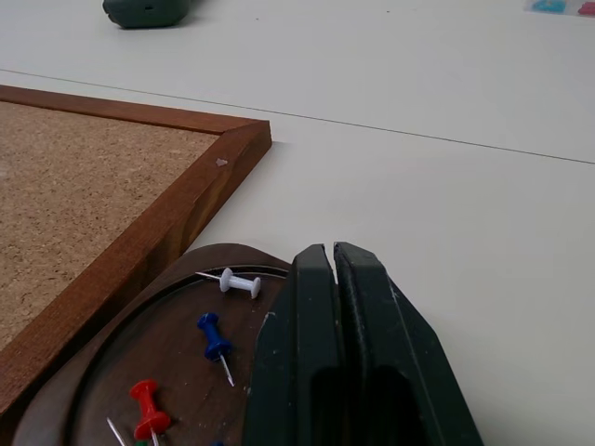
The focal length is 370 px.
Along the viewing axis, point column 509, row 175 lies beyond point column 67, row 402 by 7.4 cm.
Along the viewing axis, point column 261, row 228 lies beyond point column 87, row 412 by 6.0 cm.
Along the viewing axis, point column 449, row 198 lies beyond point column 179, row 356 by 5.5 cm.
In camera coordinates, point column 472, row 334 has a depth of 11.4 cm.
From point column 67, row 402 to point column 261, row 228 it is 8.8 cm.
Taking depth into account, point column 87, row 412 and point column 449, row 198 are 15.3 cm apart.
